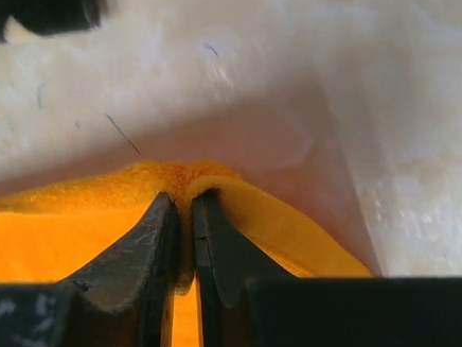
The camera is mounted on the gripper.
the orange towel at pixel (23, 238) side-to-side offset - Left: 9 centimetres.
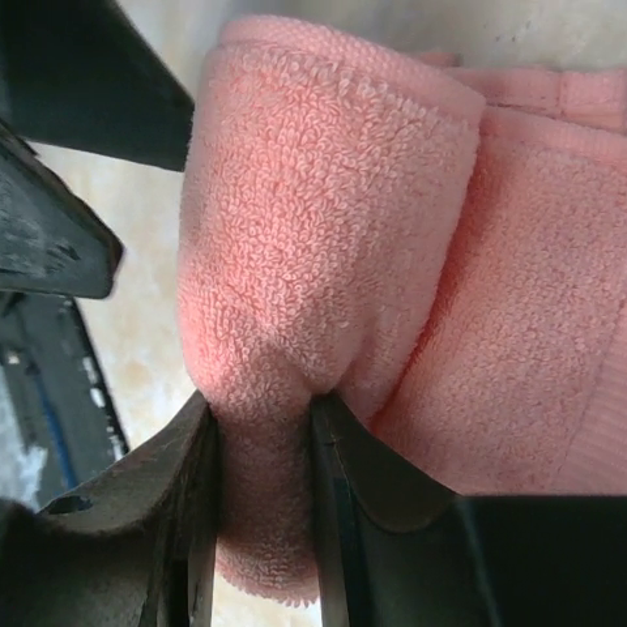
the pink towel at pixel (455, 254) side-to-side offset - Right: 4 centimetres.
